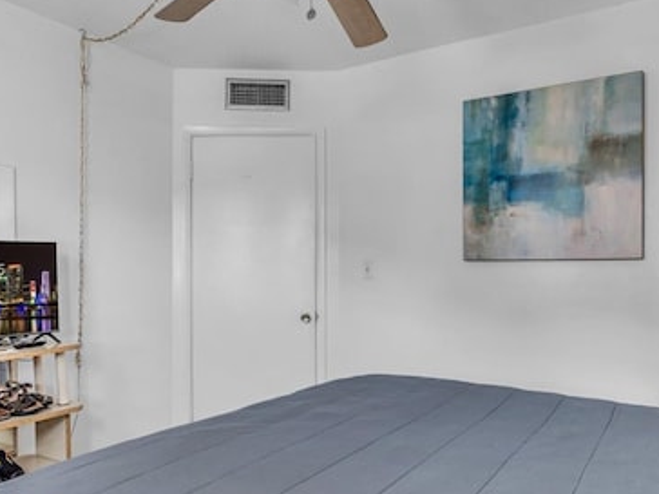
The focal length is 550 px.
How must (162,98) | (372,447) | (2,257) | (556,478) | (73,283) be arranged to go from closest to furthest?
(556,478) → (372,447) → (2,257) → (73,283) → (162,98)

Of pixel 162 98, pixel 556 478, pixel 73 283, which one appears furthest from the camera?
pixel 162 98

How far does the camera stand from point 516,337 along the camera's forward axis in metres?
2.86

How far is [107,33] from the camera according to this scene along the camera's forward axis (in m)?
3.12

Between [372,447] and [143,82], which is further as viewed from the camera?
[143,82]

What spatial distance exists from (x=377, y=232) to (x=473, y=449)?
7.39 feet

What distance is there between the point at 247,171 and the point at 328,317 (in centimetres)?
108

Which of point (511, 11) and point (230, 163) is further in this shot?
point (230, 163)

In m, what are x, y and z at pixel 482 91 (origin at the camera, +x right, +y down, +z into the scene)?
(0.84, -0.85, 3.04)

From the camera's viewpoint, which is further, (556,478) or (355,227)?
(355,227)

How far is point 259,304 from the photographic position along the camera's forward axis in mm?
3564

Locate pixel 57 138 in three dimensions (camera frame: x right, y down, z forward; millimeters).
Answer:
(-1416, -560, 2979)

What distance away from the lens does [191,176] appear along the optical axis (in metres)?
3.62

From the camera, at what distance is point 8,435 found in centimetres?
267

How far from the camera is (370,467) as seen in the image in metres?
1.10

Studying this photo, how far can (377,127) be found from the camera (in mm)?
3431

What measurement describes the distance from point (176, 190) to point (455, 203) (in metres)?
1.77

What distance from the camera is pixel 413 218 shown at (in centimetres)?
327

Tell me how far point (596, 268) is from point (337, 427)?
183 cm

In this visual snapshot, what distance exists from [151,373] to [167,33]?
1.98m

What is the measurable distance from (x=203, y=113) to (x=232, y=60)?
1.28 feet

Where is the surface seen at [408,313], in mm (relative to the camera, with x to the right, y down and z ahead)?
(472, 402, 3251)

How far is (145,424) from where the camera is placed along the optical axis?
338 cm
